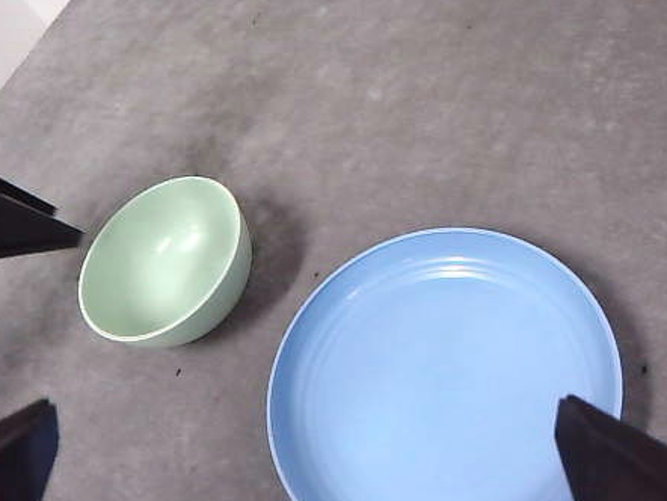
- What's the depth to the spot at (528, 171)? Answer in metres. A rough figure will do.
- 0.46 metres
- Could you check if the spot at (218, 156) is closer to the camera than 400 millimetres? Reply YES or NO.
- NO
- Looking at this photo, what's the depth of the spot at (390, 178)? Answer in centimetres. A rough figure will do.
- 50 centimetres
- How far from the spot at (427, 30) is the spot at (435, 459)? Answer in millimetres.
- 355 millimetres
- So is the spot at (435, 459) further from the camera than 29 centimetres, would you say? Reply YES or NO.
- YES
